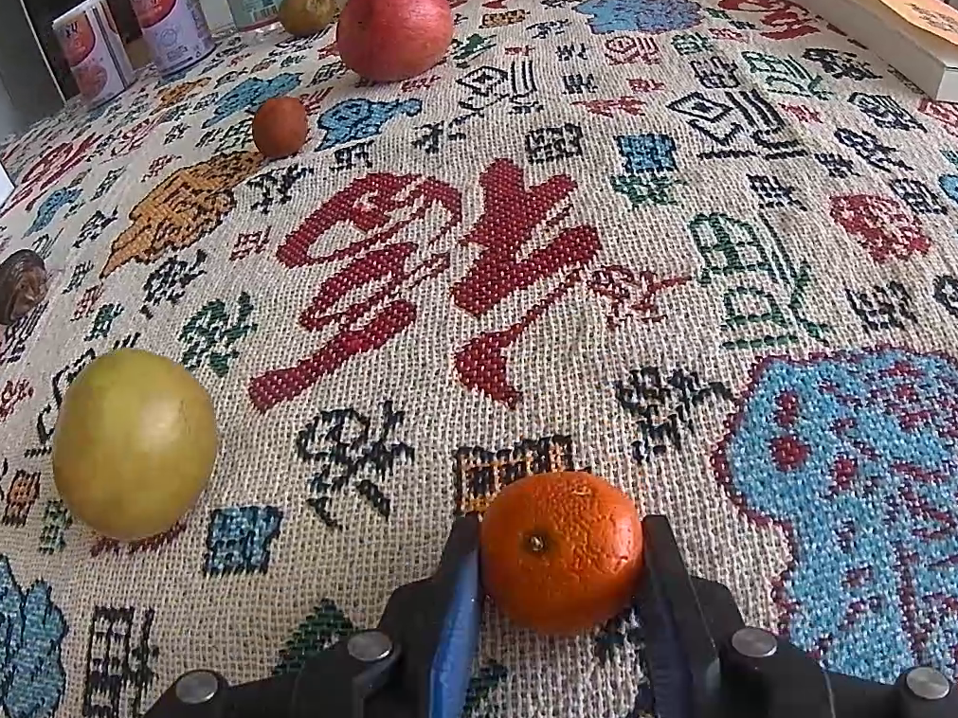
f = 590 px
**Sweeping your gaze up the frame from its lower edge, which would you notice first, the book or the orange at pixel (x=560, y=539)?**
the orange

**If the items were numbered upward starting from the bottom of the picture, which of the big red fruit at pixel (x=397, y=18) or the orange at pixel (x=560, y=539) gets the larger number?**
the big red fruit

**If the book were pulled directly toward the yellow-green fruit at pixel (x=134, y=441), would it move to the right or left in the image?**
left

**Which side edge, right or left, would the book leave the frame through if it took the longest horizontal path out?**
left

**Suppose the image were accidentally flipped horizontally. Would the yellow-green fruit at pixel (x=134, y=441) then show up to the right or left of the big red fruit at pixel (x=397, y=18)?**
right

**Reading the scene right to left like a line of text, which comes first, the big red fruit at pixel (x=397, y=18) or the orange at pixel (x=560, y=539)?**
the orange

